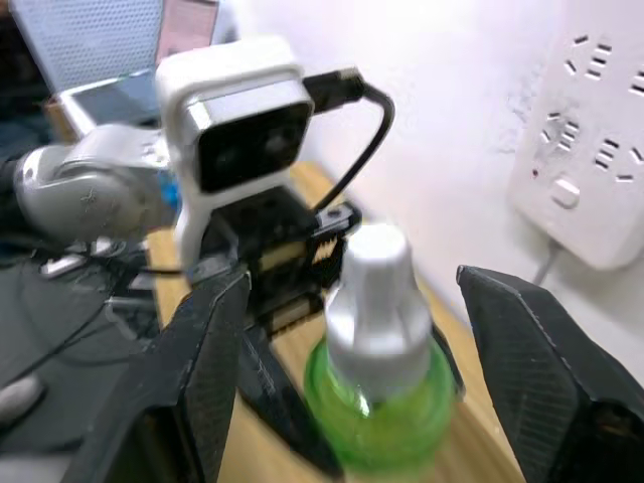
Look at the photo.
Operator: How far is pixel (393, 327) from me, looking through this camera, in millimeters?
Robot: The camera is 88 millimeters from pixel (393, 327).
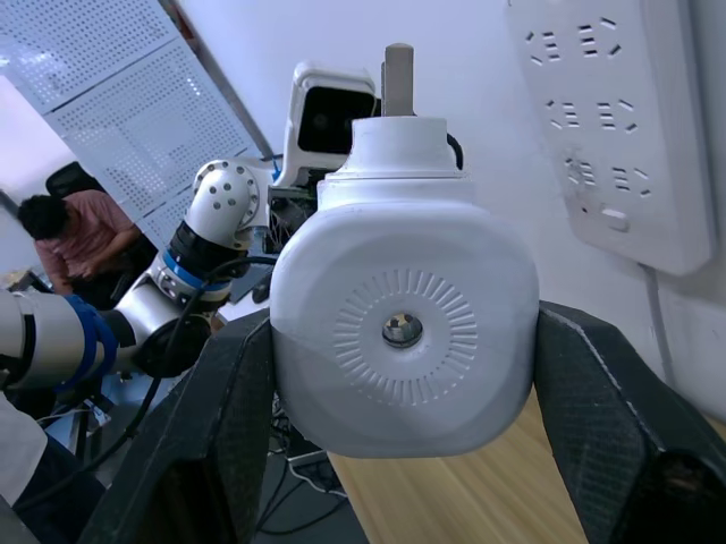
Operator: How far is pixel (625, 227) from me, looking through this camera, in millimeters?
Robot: The camera is 290 millimeters from pixel (625, 227).
